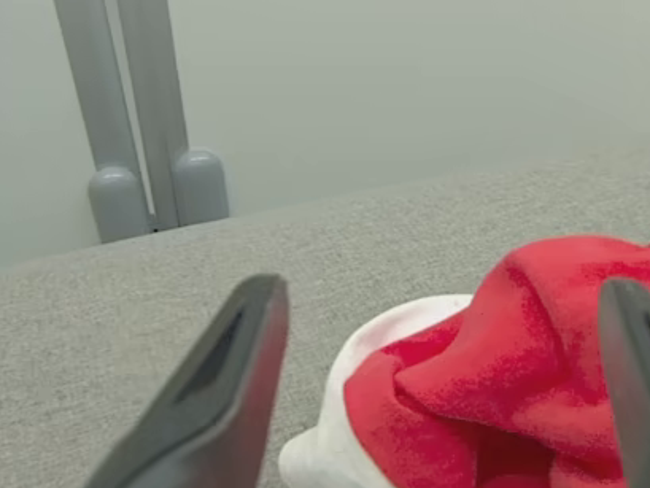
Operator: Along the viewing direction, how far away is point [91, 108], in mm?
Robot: 632
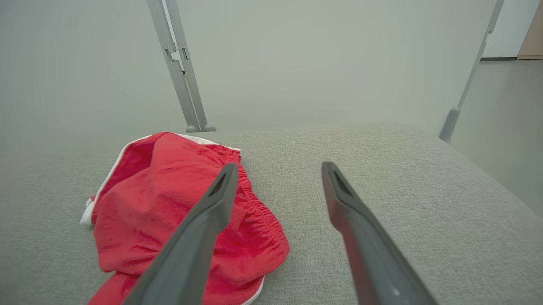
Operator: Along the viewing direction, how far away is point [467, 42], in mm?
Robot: 642
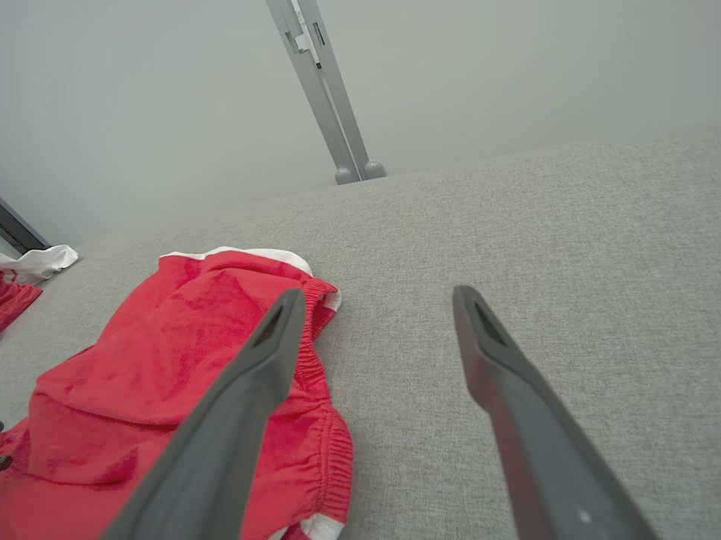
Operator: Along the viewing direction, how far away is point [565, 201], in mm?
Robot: 299
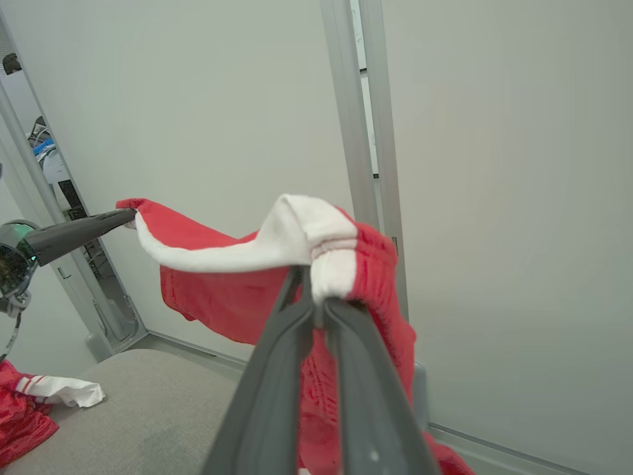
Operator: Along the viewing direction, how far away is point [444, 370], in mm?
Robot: 592
